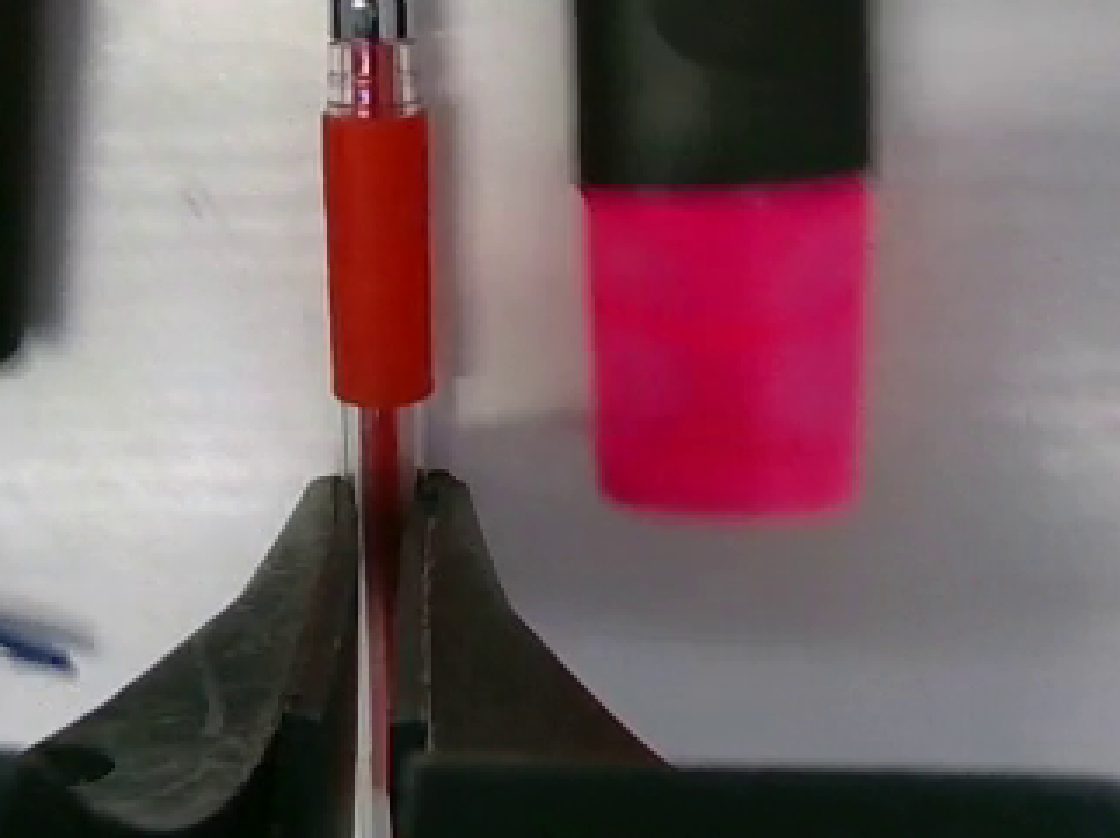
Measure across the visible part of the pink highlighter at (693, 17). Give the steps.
Physical span: about 2.5 cm
Edges: (577, 20), (866, 14)
Span in pixels = sqrt((866 - 577)^2 + (20 - 14)^2) = 289 px
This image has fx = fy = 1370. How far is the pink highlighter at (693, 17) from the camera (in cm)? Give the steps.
Distance = focal length * physical span / span in pixels = 1370 * 2.5 / 289 = 11.9 cm
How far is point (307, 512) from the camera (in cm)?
13.2
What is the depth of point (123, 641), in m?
0.16
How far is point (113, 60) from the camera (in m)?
0.14
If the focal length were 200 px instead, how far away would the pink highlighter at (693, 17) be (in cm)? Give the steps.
Distance = focal length * physical span / span in pixels = 200 * 2.5 / 289 = 1.7 cm
